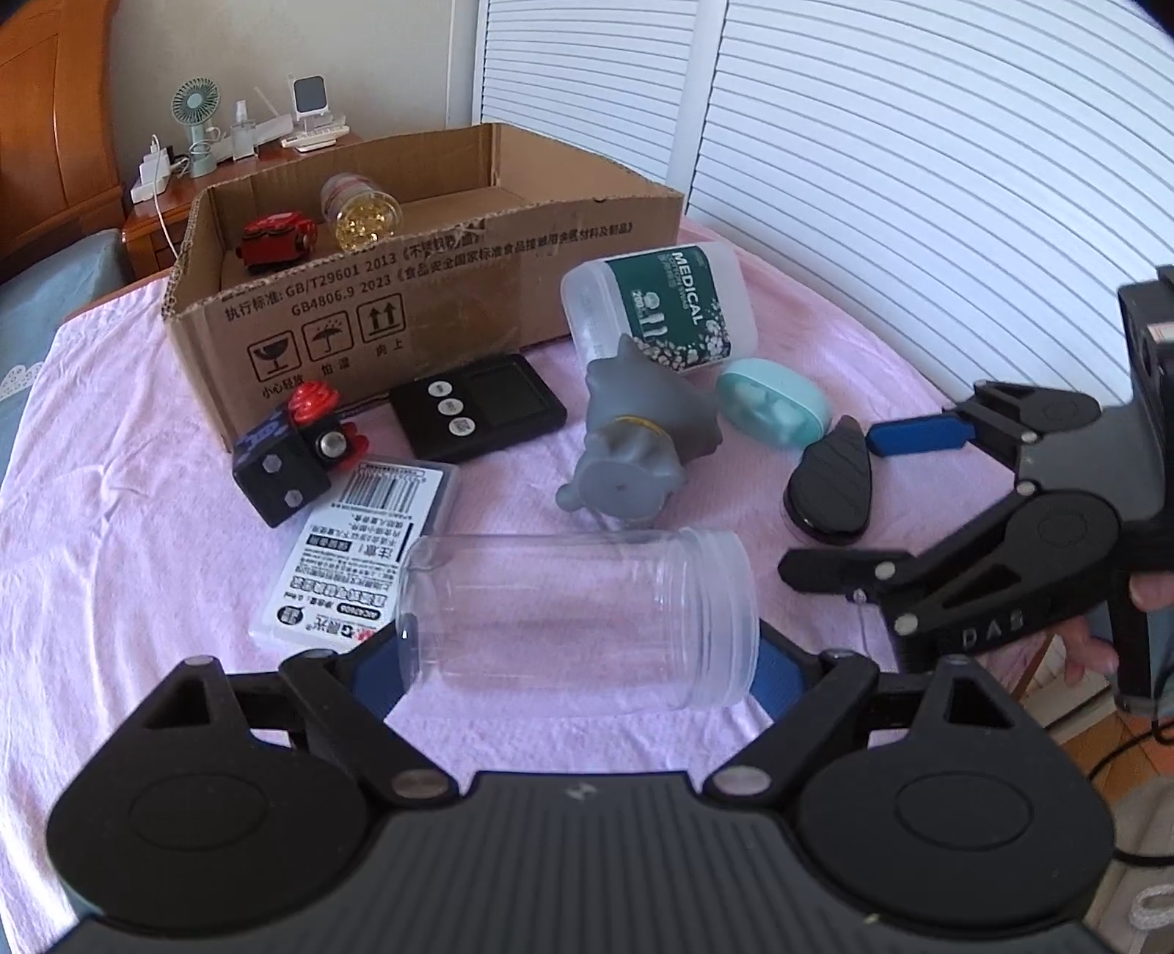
the red toy seen at <287, 236> depth (from camera) (inches):
11
the black timer seen at <491, 405>_width (inches):
3
distance from the cardboard box seen at <446, 299> to the bed cover seen at <136, 561> (inches):
7
